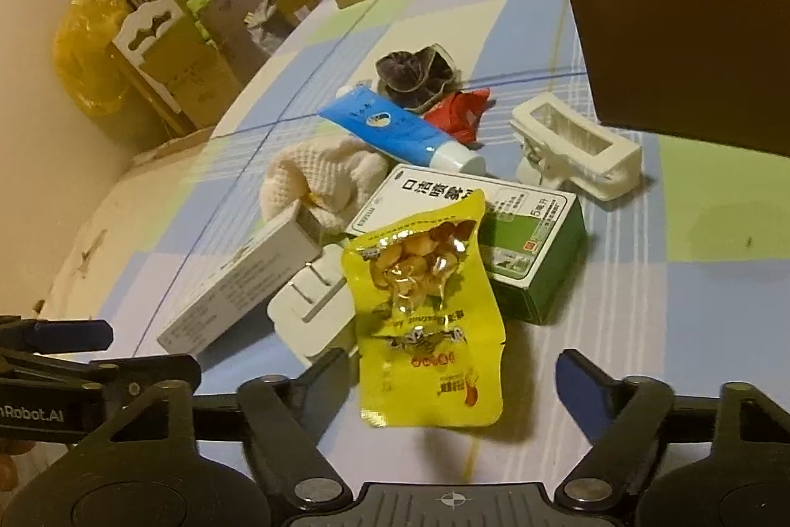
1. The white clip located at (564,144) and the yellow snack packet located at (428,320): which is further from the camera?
That's the white clip.
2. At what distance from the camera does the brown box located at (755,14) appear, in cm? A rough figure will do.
Estimated at 16 cm.
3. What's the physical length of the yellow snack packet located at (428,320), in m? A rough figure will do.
Best guess, 0.10 m.
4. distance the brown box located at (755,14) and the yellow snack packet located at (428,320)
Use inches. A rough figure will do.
~8 in
